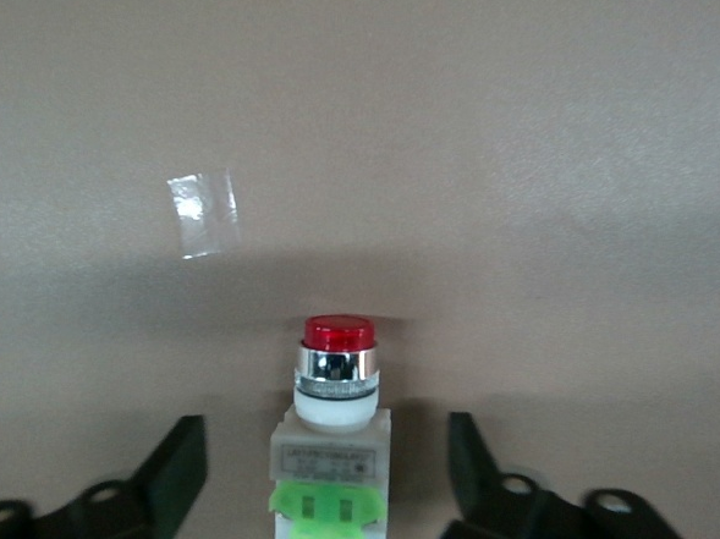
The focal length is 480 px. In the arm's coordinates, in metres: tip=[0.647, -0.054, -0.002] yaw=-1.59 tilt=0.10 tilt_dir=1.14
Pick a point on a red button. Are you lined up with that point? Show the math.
Red button: pixel (331, 435)
Going straight down, the gripper lands at: (328, 430)
Offset right in the picture ≈ 0.004 m
Offset up in the picture ≈ 0.005 m
Picture right, in the arm's axes = (cos(yaw), sin(yaw)) = (cos(-1.59), sin(-1.59)) = (-0.019, -1.000)
Picture up, in the arm's axes = (-sin(yaw), cos(yaw)) = (1.000, -0.019)
Move = offset right × picture right + offset up × picture up = 0.004 × (-0.019, -1.000) + 0.005 × (1.000, -0.019) = (0.005, -0.004) m
Target = tip + move = (0.647, -0.054) + (0.005, -0.004) = (0.652, -0.058) m
Length of the move = √(0.005² + (-0.004)²) = 0.006 m
Lined up (within 0.02 m)? 0.006 < 0.02, so yes
